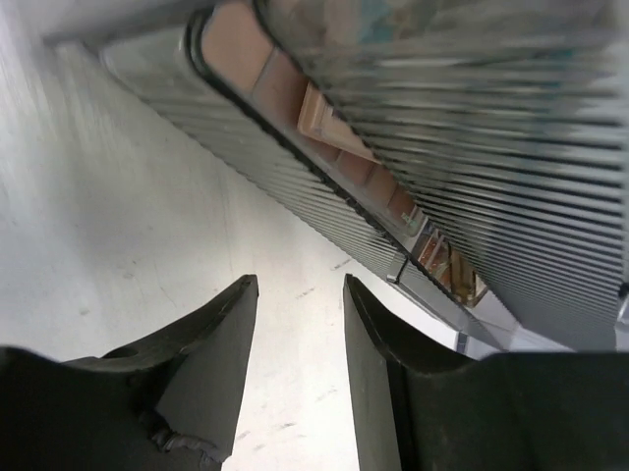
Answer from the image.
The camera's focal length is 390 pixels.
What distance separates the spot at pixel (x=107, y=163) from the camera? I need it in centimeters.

Around 14.8 centimeters

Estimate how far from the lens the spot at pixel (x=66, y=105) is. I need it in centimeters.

Around 13.3 centimeters

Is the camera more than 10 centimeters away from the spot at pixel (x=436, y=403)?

No

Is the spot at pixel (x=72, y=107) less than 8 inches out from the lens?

Yes

